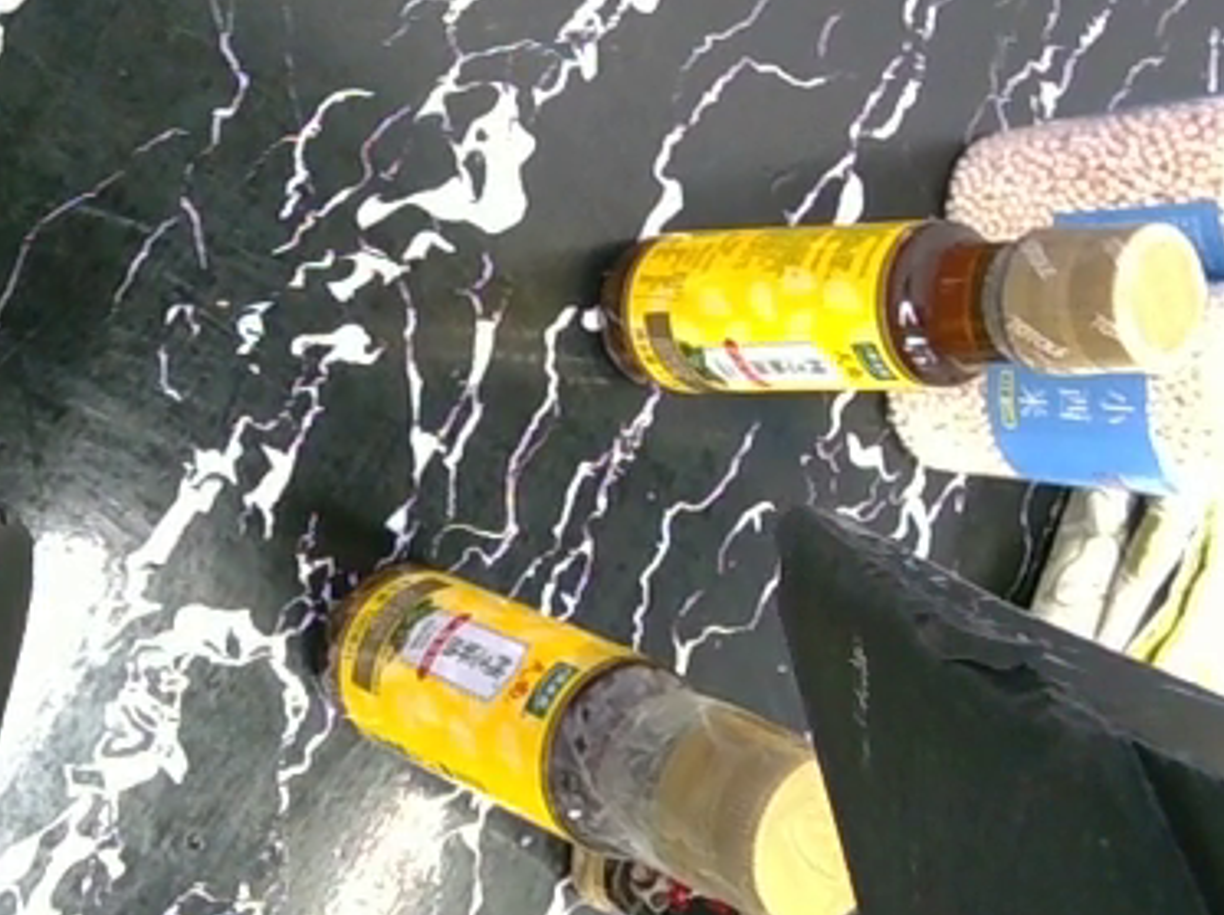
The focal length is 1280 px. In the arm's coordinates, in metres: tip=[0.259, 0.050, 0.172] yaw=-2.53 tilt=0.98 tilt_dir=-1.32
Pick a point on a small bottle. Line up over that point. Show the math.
Small bottle: pixel (871, 306)
Going straight down, the gripper lands at: (82, 459)
Offset right in the image ≈ 0.143 m
Offset up in the image ≈ 0.035 m
Image right, in the arm's axes = (cos(yaw), sin(yaw)) = (cos(-2.53), sin(-2.53)) = (-0.819, -0.574)
Image up, in the arm's axes = (-sin(yaw), cos(yaw)) = (0.574, -0.819)
Move = offset right · image right + offset up · image up = 0.143 · (-0.819, -0.574) + 0.035 · (0.574, -0.819) = (-0.097, -0.111) m
Target = tip + move = (0.259, 0.050) + (-0.097, -0.111) = (0.162, -0.061) m
Distance to move = √((-0.097)² + (-0.111)²) = 0.147 m
Lined up before the move (within 0.02 m)? 0.147 ≥ 0.02, so no
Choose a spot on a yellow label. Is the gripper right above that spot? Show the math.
Yellow label: pixel (746, 306)
Going straight down, the gripper lands at: (82, 459)
Offset right in the image ≈ 0.142 m
Offset up in the image ≈ 0.037 m
Image right, in the arm's axes = (cos(yaw), sin(yaw)) = (cos(-2.53), sin(-2.53)) = (-0.819, -0.574)
Image up, in the arm's axes = (-sin(yaw), cos(yaw)) = (0.574, -0.819)
Move = offset right · image right + offset up · image up = 0.142 · (-0.819, -0.574) + 0.037 · (0.574, -0.819) = (-0.095, -0.112) m
Target = tip + move = (0.259, 0.050) + (-0.095, -0.112) = (0.164, -0.062) m
Distance to move = √((-0.095)² + (-0.112)²) = 0.147 m
Lined up (within 0.02 m)? 0.147 ≥ 0.02, so no
